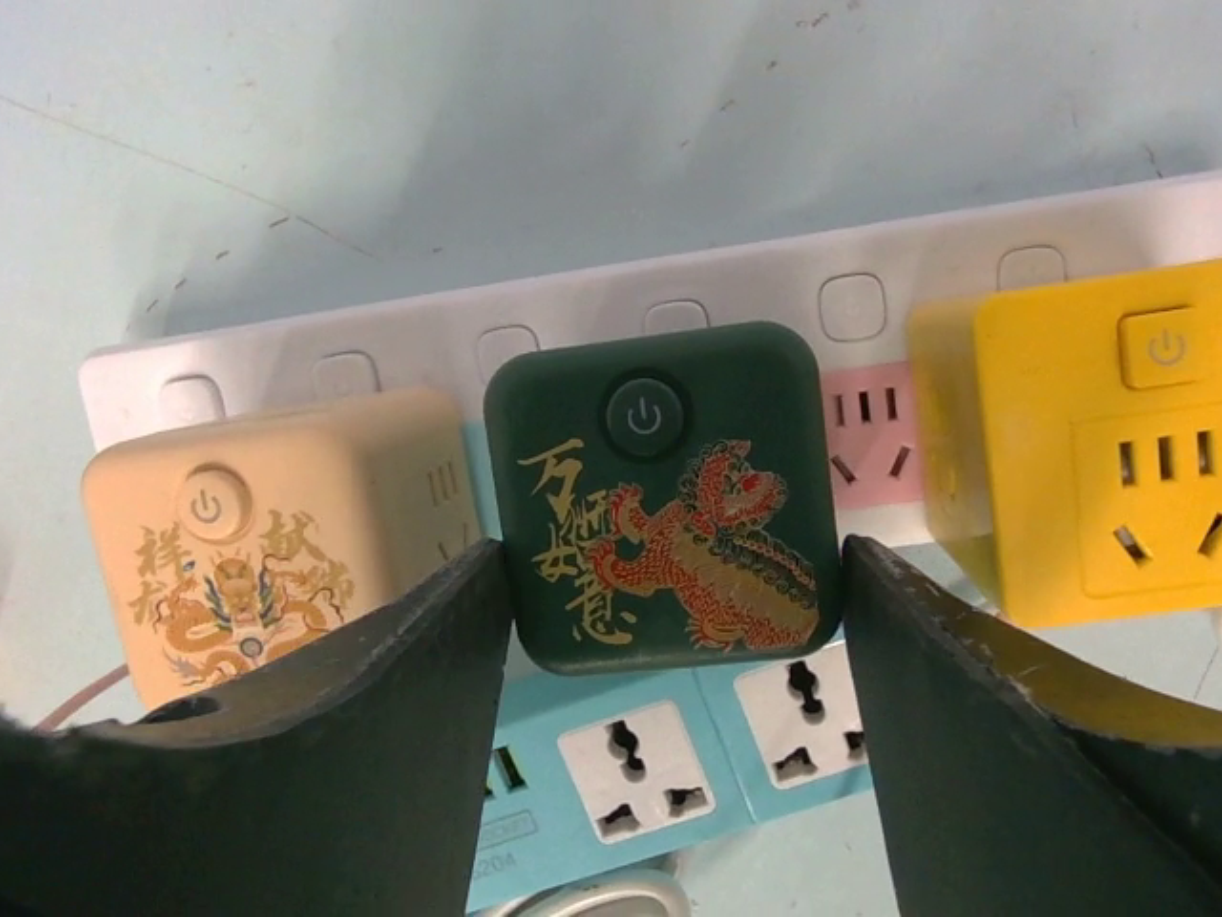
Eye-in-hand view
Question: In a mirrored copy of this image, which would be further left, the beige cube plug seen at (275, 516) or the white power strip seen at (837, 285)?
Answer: The white power strip

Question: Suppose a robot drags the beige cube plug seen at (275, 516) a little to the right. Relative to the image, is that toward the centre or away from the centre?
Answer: Toward the centre

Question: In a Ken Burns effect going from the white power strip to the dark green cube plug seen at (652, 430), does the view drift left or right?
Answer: Left

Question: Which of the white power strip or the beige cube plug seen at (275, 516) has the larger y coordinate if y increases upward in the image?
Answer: The white power strip

